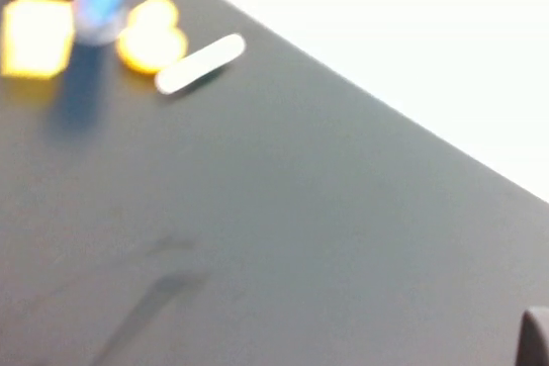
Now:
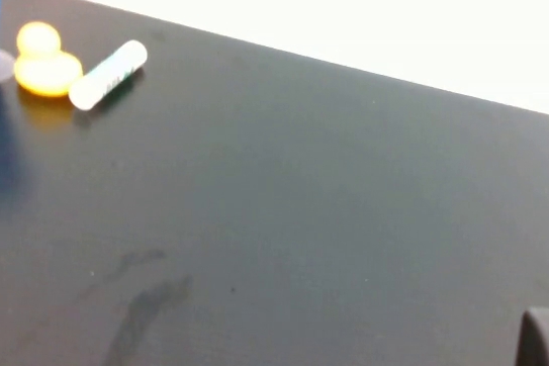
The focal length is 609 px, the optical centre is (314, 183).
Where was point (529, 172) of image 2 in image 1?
[532, 269]
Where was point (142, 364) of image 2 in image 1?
[149, 338]
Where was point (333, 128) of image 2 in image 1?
[372, 173]
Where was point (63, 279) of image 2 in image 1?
[107, 242]
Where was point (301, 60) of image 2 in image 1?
[367, 96]
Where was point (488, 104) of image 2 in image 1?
[520, 192]
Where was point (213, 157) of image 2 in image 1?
[261, 168]
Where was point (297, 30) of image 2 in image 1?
[372, 67]
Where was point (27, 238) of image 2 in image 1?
[88, 196]
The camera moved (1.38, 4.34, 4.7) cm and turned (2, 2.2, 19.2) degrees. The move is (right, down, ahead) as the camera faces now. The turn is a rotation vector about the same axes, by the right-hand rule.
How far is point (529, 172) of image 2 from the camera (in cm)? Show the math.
Same point in image 1: (532, 269)
Lens distortion: small
Corrected for the turn = (532, 269) rotated by (-2, -2.2, -19.2) degrees = (526, 217)
Disparity in y = 217 − 172 = 45 px
Pixels from centre = 217 − 183 = 34 px
Depth = (focal length × move down − pixels from centre × move ahead) ÷ disparity = (609 × 4.34 − 34 × 4.7) ÷ 45 = (2643.06 − 159.8) ÷ 45 = 2483.26 ÷ 45 = 55.2 cm
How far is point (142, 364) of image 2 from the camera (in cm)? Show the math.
Same point in image 1: (149, 338)
Lens distortion: small
Corrected for the turn = (149, 338) rotated by (-2, -2.2, -19.2) degrees = (187, 413)
Disparity in y = 413 − 364 = 49 px
Pixels from centre = 413 − 183 = 230 px
Depth = (focal length × move down − pixels from centre × move ahead) ÷ disparity = (609 × 4.34 − 230 × 4.7) ÷ 49 = (2643.06 − 1081) ÷ 49 = 1562.06 ÷ 49 = 31.9 cm
